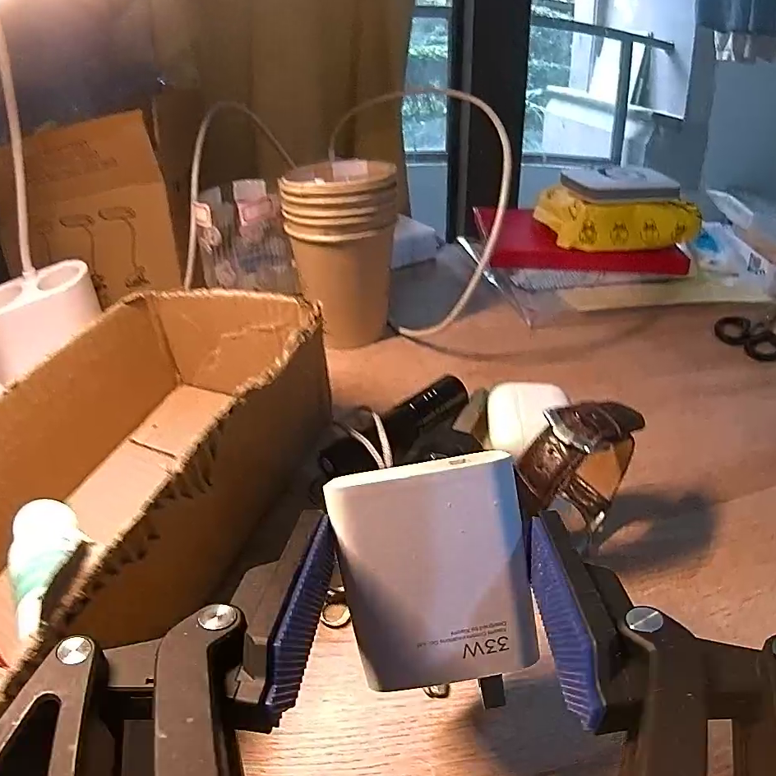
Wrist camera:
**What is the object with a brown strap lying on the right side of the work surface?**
It appears to be a wristwatch with a brown leather-like strap.

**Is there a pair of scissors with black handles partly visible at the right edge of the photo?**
Yes, the black handles of a pair of scissors are visible there.

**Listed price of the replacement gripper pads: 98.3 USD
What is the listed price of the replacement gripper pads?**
98.3 USD

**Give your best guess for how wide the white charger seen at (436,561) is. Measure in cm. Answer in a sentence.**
The breadth of the white charger seen at (436,561) is about 4.2 cm.

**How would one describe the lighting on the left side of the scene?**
Warm and bright, lamp-like

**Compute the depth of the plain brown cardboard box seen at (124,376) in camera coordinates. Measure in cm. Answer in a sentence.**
Along the camera's viewing axis, the plain brown cardboard box seen at (124,376) is 24.7 cm out.

